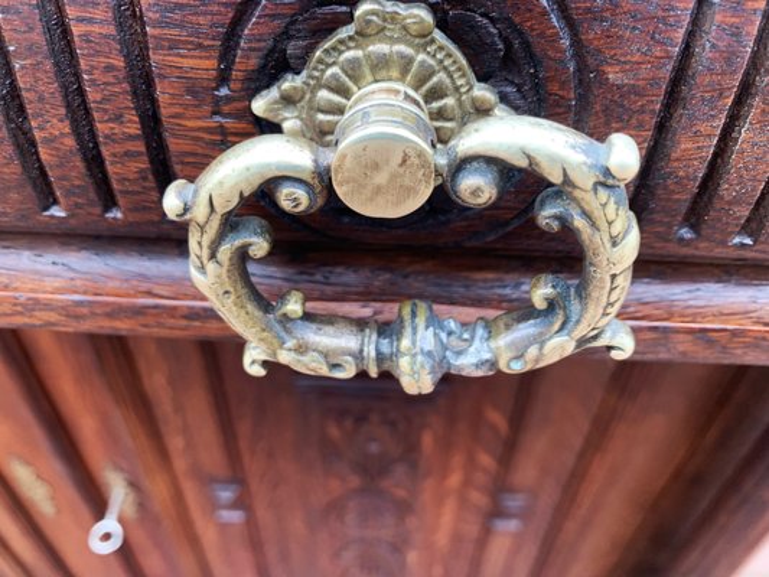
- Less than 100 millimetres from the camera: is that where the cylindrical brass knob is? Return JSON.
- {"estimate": false}
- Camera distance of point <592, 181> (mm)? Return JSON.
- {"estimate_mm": 219}
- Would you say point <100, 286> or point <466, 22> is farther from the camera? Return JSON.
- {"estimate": "point <100, 286>"}
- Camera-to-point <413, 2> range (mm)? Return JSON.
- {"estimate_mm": 227}
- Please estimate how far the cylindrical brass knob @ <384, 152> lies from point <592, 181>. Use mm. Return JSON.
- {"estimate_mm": 40}
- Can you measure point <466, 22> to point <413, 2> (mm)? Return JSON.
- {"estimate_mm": 12}
